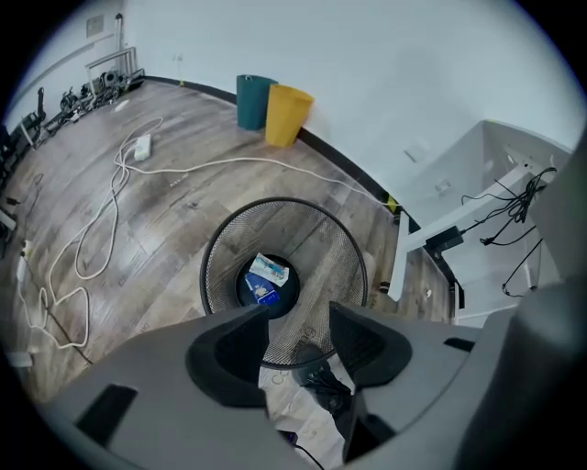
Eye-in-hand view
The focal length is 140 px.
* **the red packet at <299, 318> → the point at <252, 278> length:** Not in the image.
* **blue-and-white packet (x, y):** <269, 274>
